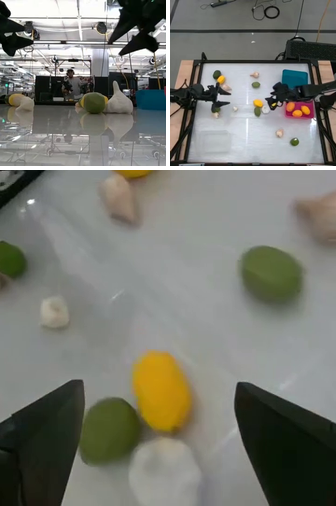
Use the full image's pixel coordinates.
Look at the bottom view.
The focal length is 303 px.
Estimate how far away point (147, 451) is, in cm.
23.1
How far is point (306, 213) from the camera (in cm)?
29.9
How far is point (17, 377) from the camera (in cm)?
34.4
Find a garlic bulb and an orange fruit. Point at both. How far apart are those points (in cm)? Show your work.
Garlic bulb: at (163, 468), depth ≈ 21.1 cm
Orange fruit: at (160, 391), depth ≈ 23.7 cm
Gap in the image plane ≈ 4.9 cm
Depth gap = 23.7 − 21.1 = 2.6 cm
Total distance = √(gap in the image plane² + depth gap²) = √(4.9² + 2.6²) = 5.5 cm
